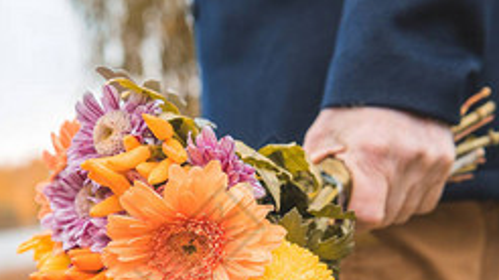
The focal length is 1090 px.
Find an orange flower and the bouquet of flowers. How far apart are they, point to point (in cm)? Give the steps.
Orange flower: pixel (189, 244), depth: about 62.9 cm
Bouquet of flowers: pixel (191, 264), depth: about 62.2 cm
Offset across the image: about 1.2 cm
Depth offset = 62.9 - 62.2 = 0.7 cm
Distance = sqrt(offset across the image^2 + depth offset^2) = sqrt(1.2^2 + 0.7^2) = 1.4 cm
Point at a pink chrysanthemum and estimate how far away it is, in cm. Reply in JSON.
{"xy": [108, 124], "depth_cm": 65.6}
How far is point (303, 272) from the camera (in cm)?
63.3
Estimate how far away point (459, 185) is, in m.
0.824
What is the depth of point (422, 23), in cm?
75.7
